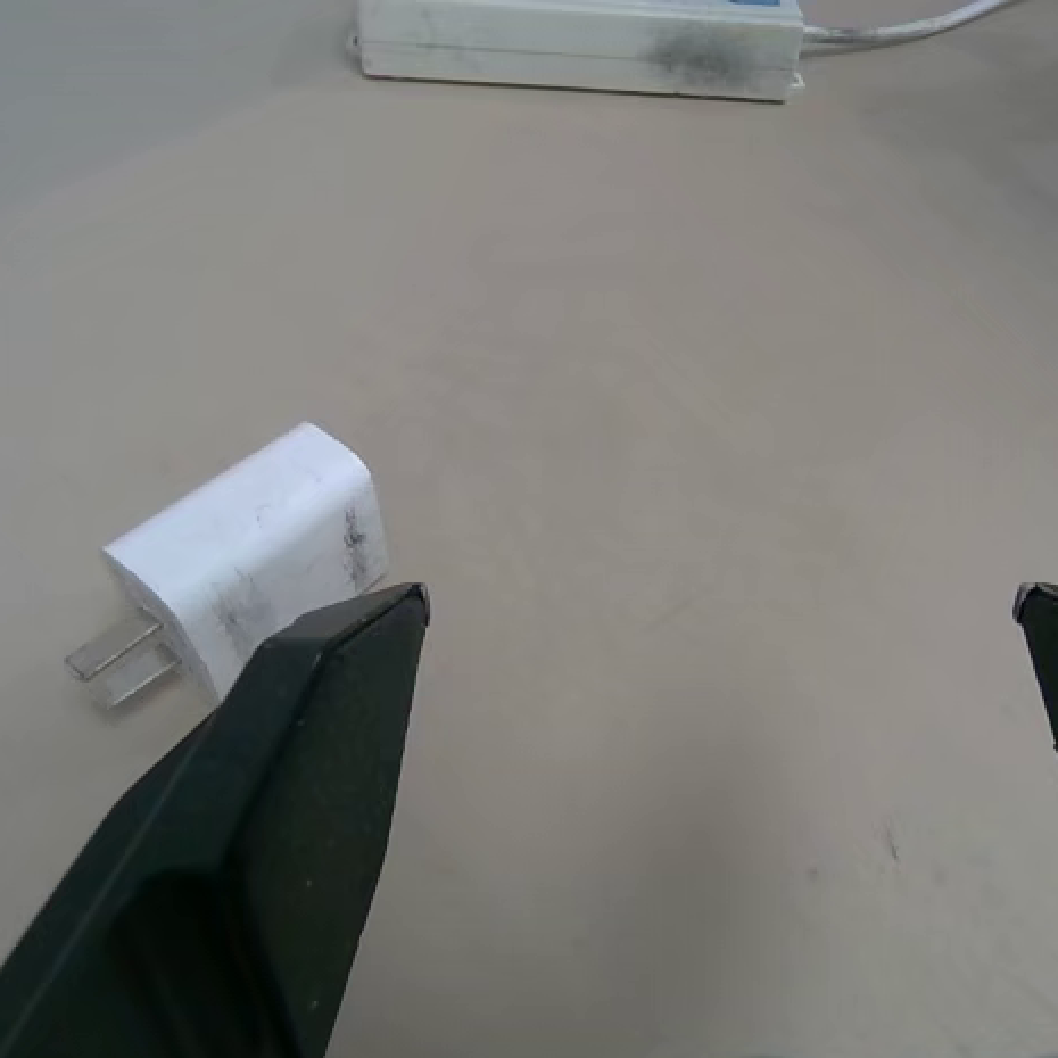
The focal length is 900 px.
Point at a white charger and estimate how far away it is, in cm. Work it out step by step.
Position in the image: (249, 554)
Endpoints: (85, 681), (368, 471)
Span in pixels = sqrt((368 - 85)^2 + (681 - 471)^2) = 352 px
Real span ≈ 6.2 cm
Distance from the camera = focal length * real span / span in pixels = 900 * 6.2 / 352 = 15.9 cm
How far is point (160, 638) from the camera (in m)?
0.163
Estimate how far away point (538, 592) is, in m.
0.189
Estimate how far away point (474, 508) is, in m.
0.201
